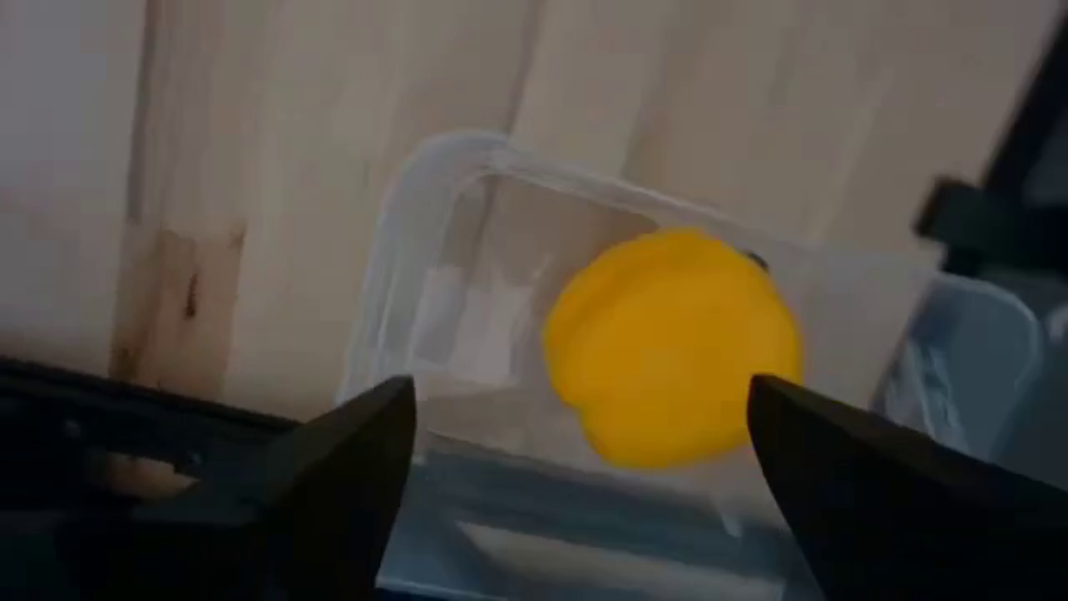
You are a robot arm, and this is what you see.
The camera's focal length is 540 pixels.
### how wide the yellow pepper is? A rough figure will do.
Roughly 8 cm.

